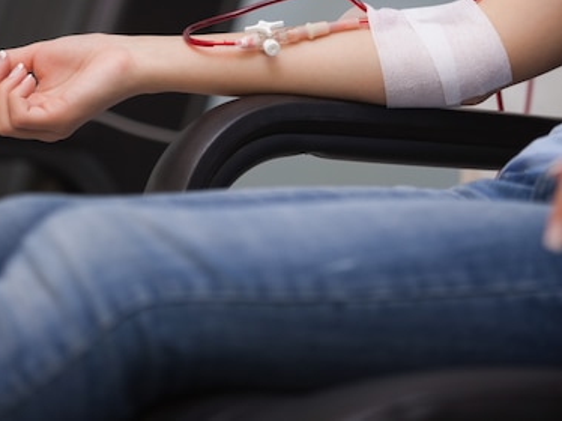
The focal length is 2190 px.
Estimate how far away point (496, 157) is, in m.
1.664
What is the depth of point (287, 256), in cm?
128.5
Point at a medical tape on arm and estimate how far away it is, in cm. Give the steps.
Position in the image: (439, 54)
Edges: (376, 45), (510, 65)
Apparent size = √((510 − 376)² + (65 − 45)²) = 135 px
Physical size ≈ 10.1 cm
Distance from the camera = focal length × physical size ÷ apparent size = 2190 × 10.1 ÷ 135 = 163.8 cm
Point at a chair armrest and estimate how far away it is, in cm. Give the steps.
Position in the image: (337, 137)
Edges: (163, 155), (556, 122)
Apparent size = √((556 − 163)² + (155 − 122)²) = 394 px
Physical size ≈ 28.7 cm
Distance from the camera = focal length × physical size ÷ apparent size = 2190 × 28.7 ÷ 394 = 159.5 cm
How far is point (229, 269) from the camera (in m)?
1.267
